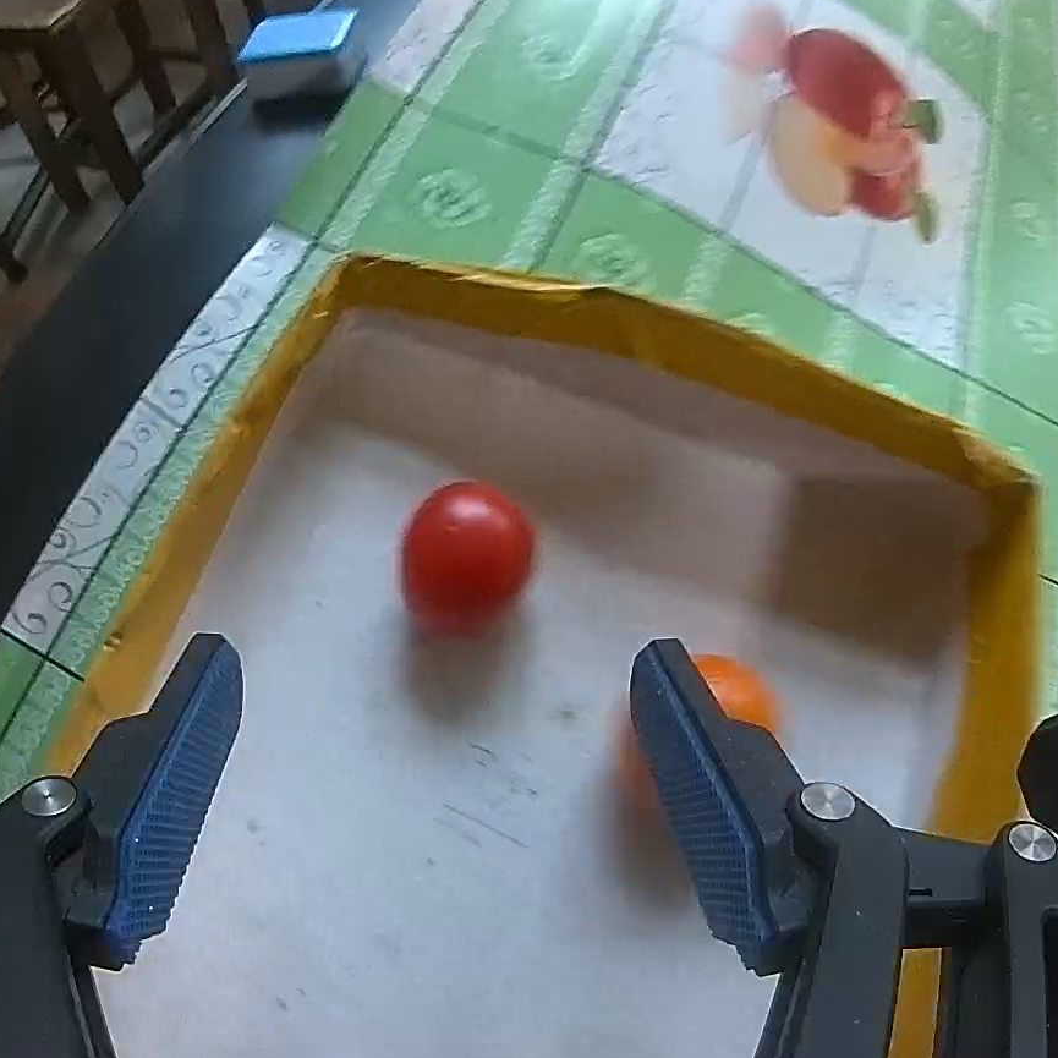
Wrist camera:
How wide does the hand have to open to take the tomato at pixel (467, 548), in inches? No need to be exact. 1 in
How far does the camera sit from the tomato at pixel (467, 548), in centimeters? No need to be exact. 16 cm
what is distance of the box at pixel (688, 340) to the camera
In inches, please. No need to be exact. 6 in
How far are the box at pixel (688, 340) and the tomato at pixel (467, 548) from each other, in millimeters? 67 mm
